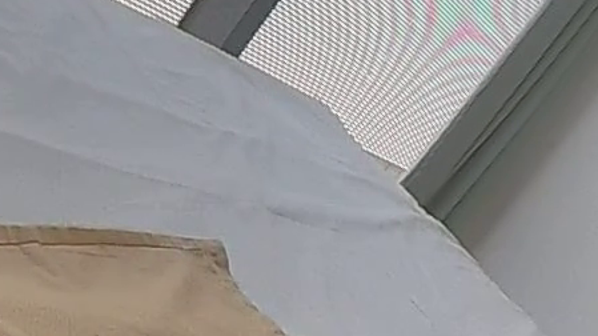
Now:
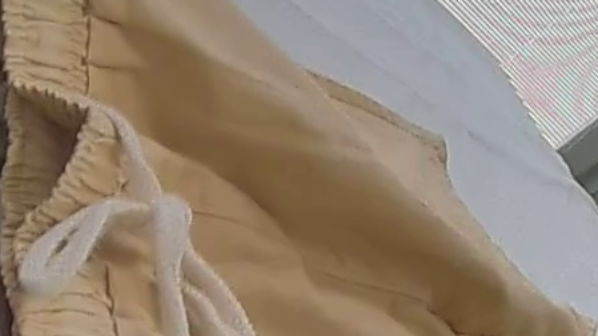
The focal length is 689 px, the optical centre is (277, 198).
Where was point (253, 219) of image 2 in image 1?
out of view
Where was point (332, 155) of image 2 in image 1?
out of view
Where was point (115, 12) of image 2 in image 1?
out of view
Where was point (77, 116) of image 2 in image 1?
out of view
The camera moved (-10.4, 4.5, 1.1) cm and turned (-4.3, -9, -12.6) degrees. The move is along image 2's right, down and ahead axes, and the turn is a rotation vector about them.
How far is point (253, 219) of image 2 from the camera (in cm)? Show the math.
In image 1: out of view, so can't triangulate
Depth by eye ≈ 26.3 cm
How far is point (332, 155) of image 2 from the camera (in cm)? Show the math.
In image 1: out of view, so can't triangulate
Depth by eye ≈ 26.4 cm
